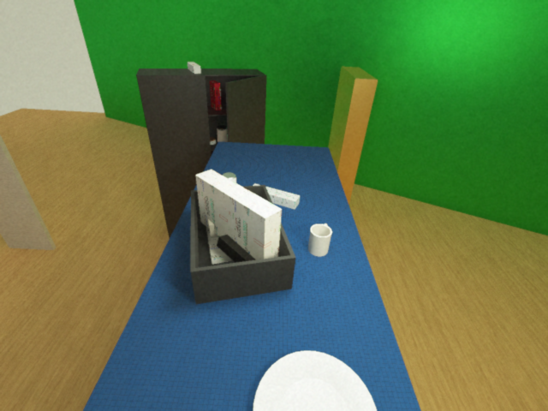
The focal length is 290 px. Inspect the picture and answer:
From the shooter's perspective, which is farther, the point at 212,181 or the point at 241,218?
the point at 212,181

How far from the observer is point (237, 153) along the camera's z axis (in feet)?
5.077

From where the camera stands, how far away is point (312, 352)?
632mm

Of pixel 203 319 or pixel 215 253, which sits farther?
pixel 215 253

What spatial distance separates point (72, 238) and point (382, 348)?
2.505m

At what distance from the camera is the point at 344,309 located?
75.1cm

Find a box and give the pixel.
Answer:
(239, 215)

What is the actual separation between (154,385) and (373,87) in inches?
78.15

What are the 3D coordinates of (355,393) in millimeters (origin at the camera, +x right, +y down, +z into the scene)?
(163, 375, 572)

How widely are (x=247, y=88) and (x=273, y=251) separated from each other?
51.48 inches

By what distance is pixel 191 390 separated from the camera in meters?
0.574

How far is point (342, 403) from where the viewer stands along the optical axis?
1.848ft

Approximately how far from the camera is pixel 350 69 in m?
2.199

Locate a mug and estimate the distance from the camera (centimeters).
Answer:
[319,242], 88.2 centimeters

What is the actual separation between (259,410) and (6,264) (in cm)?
243.3

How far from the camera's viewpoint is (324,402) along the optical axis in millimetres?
564

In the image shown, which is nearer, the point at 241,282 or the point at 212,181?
the point at 241,282

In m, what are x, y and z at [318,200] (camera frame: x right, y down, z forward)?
(0.183, -0.020, 1.190)

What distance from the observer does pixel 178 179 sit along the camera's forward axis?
82.26 inches
